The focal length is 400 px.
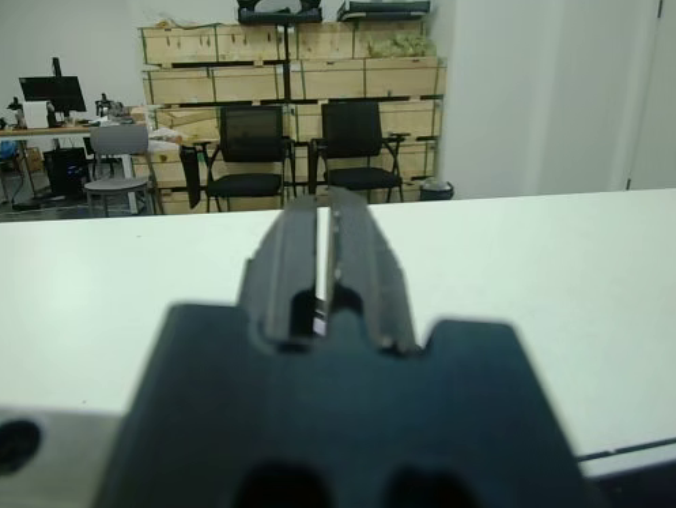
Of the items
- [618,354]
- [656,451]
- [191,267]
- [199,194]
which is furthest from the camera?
[199,194]

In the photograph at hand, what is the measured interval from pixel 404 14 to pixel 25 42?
11.483 ft

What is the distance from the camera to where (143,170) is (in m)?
2.455

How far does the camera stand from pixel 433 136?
2.800 meters

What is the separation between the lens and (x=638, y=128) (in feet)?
7.642

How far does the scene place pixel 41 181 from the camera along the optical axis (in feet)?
10.602

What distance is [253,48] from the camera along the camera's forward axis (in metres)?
2.535

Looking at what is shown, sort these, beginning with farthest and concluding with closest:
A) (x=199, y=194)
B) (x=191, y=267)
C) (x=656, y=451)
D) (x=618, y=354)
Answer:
(x=199, y=194), (x=191, y=267), (x=618, y=354), (x=656, y=451)

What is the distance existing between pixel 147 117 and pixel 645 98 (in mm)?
3014

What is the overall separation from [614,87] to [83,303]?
2872 mm

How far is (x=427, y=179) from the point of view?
285.5cm

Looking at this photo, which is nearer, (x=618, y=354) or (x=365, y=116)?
(x=618, y=354)

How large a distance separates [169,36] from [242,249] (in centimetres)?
257.1

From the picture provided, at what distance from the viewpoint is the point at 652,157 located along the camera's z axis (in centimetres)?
224.2

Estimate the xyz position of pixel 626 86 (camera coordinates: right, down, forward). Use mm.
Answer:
(1648, -960, 2340)

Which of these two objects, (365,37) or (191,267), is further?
(365,37)

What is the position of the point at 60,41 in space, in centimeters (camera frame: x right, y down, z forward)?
(-258.4, -197.9, 350.2)

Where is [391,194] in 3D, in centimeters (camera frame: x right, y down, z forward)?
(34.3, -39.1, 261.7)

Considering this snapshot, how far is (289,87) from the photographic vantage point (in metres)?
2.623

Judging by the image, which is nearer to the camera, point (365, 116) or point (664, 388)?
point (664, 388)

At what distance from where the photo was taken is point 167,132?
2585 millimetres

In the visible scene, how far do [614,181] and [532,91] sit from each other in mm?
768

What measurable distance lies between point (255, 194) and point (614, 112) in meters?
2.145
